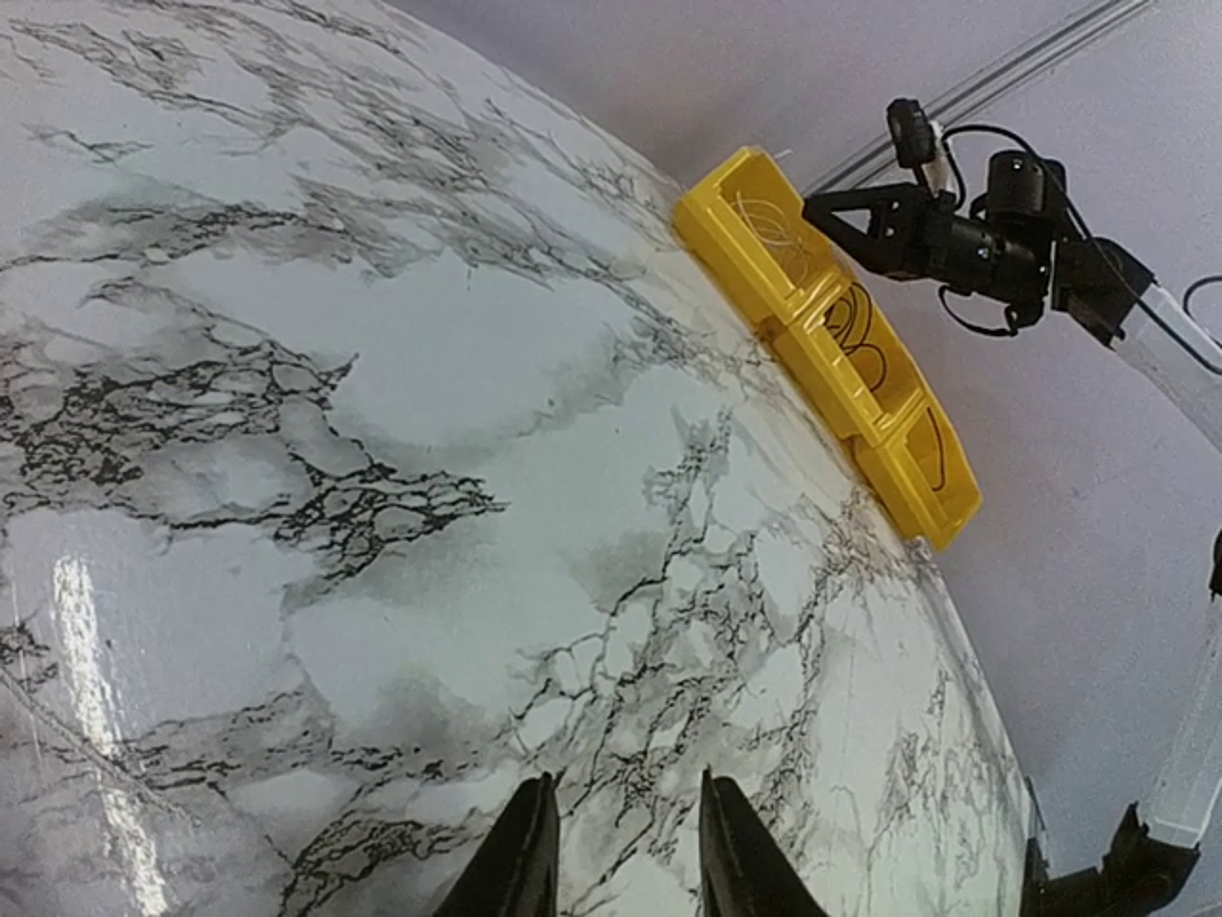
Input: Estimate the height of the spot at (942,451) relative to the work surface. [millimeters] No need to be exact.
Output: It's 61 millimetres up.
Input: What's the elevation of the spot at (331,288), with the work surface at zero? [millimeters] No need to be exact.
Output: It's 0 millimetres up.
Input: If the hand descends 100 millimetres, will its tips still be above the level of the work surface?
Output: No
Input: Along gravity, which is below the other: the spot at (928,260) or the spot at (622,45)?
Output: The spot at (622,45) is lower.
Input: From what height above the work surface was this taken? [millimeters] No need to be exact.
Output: It's 119 millimetres up.
